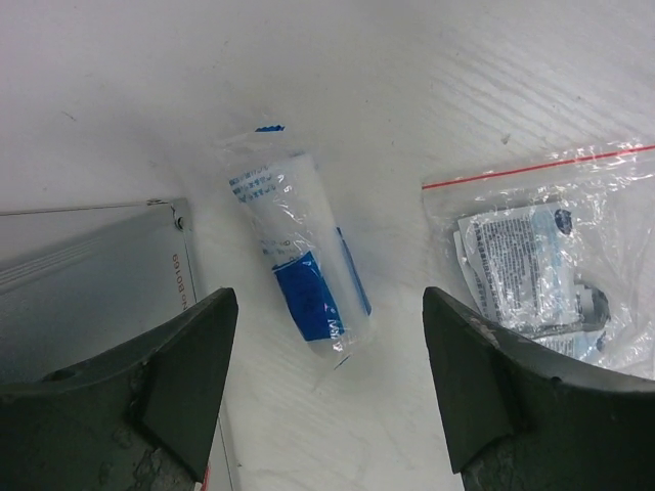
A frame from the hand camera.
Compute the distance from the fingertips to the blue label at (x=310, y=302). 0.5 in
